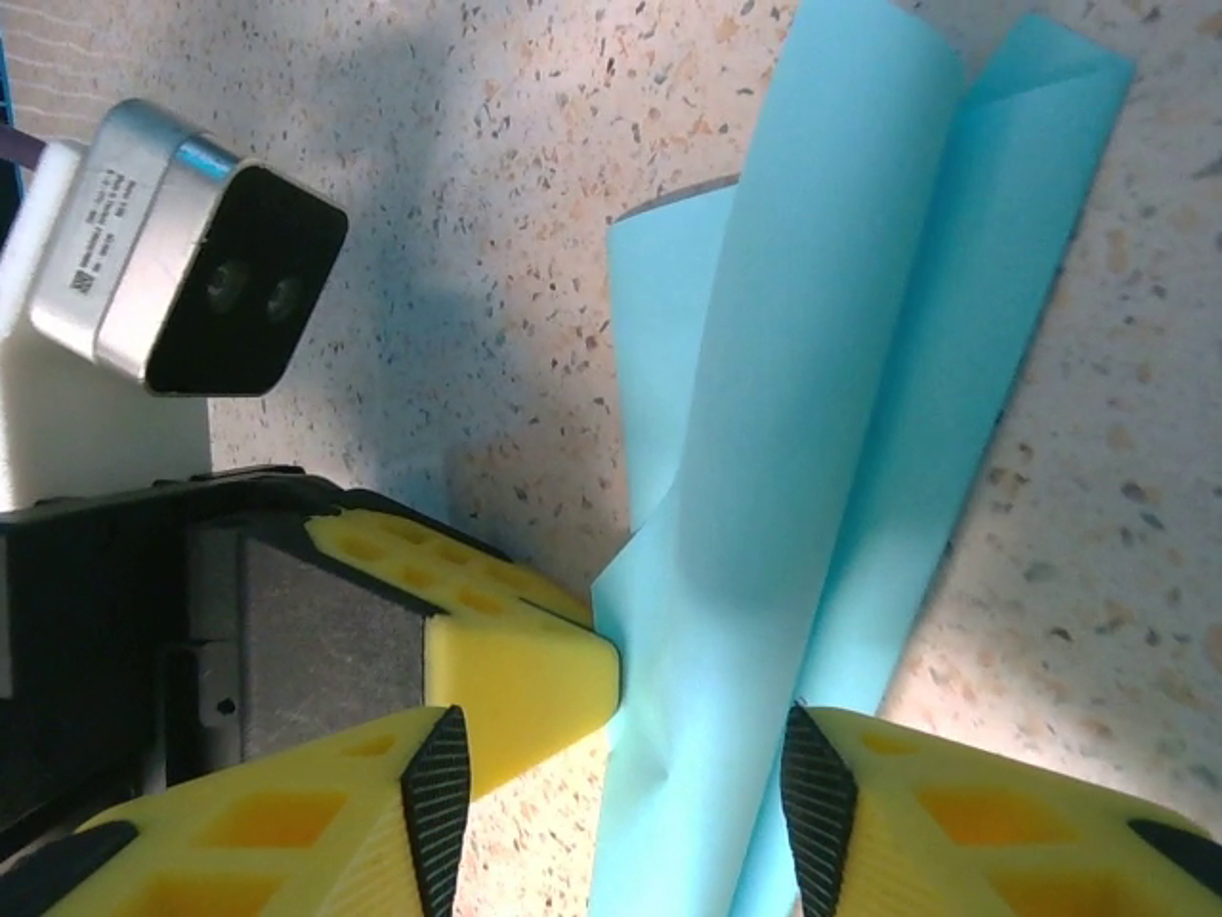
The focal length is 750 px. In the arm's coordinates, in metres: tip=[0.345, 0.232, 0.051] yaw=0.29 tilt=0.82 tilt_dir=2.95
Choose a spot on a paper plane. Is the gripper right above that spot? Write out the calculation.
Paper plane: at (841, 383)
Going straight down, the gripper lands at: (745, 681)
Offset right in the image ≈ 0.013 m
Offset up in the image ≈ 0.044 m
Image right, in the arm's axes = (cos(yaw), sin(yaw)) = (cos(0.29), sin(0.29)) = (0.958, 0.286)
Image up, in the arm's axes = (-sin(yaw), cos(yaw)) = (-0.286, 0.958)
Move = offset right × image right + offset up × image up = 0.013 × (0.958, 0.286) + 0.044 × (-0.286, 0.958) = (0.000, 0.046) m
New position = tip + move = (0.345, 0.232) + (0.000, 0.046) = (0.345, 0.278) m
Length of the move = √(0.000² + 0.046²) = 0.046 m
Lined up (within 0.02 m)? 0.046 ≥ 0.02, so no
